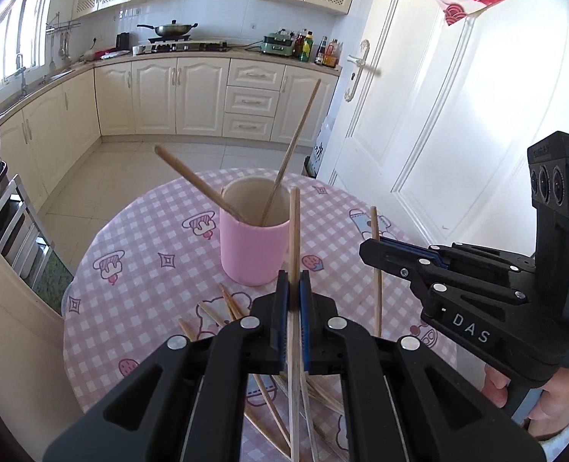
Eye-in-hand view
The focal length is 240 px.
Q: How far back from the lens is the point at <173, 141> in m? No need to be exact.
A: 1.74 m.
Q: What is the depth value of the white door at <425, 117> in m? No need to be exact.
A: 0.44 m.
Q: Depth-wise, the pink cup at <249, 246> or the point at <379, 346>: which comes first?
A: The point at <379, 346>.
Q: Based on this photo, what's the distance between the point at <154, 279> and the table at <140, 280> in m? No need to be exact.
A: 0.02 m.
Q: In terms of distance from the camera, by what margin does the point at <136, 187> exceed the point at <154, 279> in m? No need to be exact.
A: 1.05 m.
